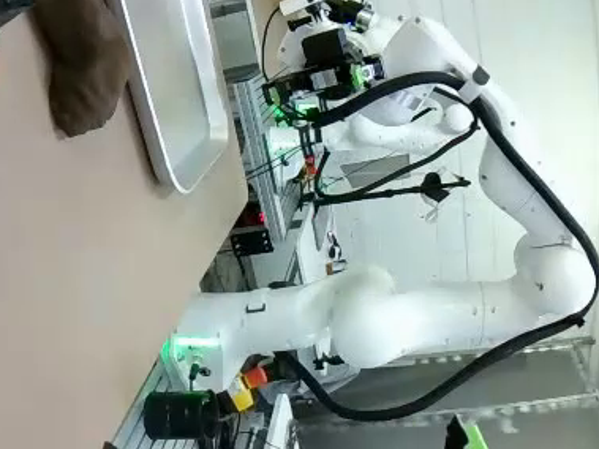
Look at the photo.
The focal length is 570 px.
Need depth of the cloth seen at x=79, y=38 from the camera.
Answer: 449 mm
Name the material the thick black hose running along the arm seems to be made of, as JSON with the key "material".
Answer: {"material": "plastic or rubber"}
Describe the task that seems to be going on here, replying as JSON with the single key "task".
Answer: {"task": "a robot workstation seems to be set up for handling a brown item and a tray on a table"}
Need depth of point x=245, y=223 from the camera.
Answer: 2392 mm
Can you estimate how far point x=38, y=280 is from the cloth seen at x=79, y=38?
Answer: 208 mm
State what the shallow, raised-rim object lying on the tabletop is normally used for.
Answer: Holding or carrying items
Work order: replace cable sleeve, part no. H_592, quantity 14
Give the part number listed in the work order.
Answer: H_592
